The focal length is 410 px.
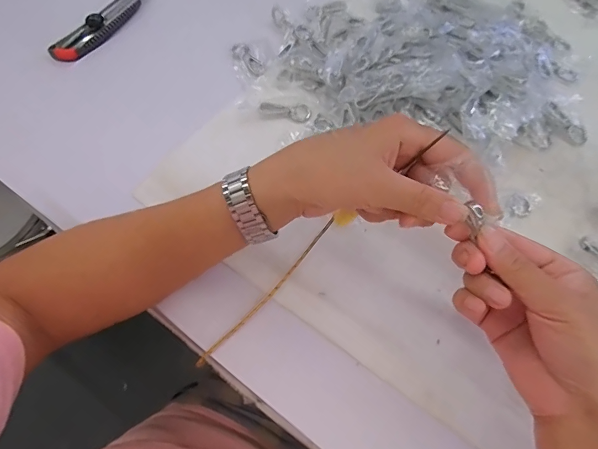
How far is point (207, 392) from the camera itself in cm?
50.9

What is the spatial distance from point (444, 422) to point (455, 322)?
81 mm

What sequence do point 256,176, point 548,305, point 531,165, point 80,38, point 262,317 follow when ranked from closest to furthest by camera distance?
point 548,305, point 256,176, point 262,317, point 531,165, point 80,38

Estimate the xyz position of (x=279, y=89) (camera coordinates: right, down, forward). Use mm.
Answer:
(-23, -157, 467)

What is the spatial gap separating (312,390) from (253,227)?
174mm

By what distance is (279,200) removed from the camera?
0.299 meters

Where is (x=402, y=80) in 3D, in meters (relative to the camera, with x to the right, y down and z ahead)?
(0.107, -0.148, 0.416)

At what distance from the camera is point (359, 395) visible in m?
0.374

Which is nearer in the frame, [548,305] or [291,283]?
[548,305]

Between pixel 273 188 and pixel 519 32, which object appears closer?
pixel 273 188

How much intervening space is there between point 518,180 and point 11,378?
0.472 m

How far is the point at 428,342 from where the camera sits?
0.349 metres

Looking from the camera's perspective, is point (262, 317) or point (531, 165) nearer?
point (262, 317)

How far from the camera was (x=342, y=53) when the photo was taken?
0.468 m

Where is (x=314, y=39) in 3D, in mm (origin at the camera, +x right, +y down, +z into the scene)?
(19, -228, 494)

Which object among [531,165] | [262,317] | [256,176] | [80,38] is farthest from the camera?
[80,38]

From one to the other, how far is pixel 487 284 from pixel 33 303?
32.6 centimetres

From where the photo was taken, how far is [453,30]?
1.503ft

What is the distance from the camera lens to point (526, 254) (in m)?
0.285

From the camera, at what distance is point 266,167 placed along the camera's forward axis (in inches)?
11.77

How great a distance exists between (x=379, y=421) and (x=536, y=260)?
0.198 m

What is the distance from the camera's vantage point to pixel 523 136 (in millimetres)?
438

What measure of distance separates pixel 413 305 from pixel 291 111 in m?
0.247
